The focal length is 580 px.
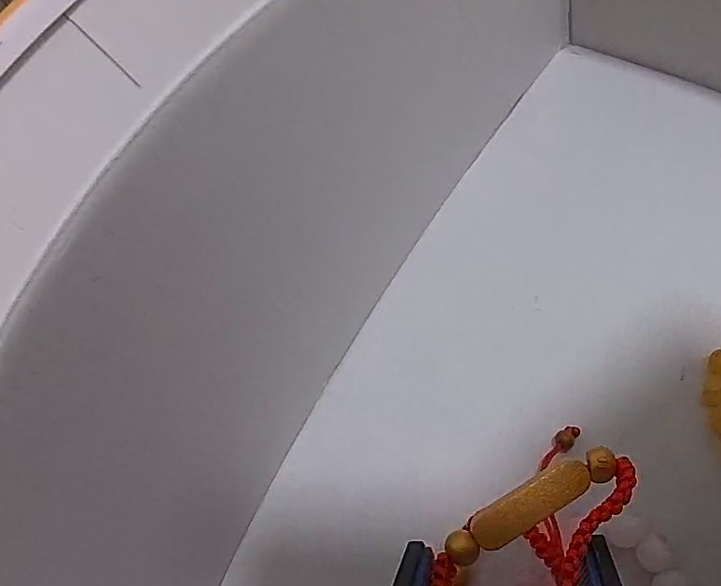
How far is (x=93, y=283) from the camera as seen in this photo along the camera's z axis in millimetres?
113

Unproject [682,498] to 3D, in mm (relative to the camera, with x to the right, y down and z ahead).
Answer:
(98, 61, 148)

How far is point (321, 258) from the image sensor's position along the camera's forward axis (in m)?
0.18

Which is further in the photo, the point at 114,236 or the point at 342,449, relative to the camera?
the point at 342,449

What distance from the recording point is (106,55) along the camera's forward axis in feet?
1.00

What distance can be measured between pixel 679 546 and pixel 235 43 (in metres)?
0.18

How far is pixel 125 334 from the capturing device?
0.12 m

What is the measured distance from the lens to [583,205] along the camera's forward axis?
21.3 centimetres

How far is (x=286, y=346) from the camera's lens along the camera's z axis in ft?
0.58

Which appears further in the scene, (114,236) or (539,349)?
(539,349)

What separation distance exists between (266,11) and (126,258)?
64 mm

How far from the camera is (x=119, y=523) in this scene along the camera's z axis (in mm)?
134

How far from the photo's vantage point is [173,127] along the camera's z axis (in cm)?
11.8

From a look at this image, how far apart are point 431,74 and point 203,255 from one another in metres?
0.10

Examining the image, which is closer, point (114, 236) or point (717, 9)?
point (114, 236)

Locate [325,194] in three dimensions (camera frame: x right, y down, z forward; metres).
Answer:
(-0.011, -0.029, 0.169)

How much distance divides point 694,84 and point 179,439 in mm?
265
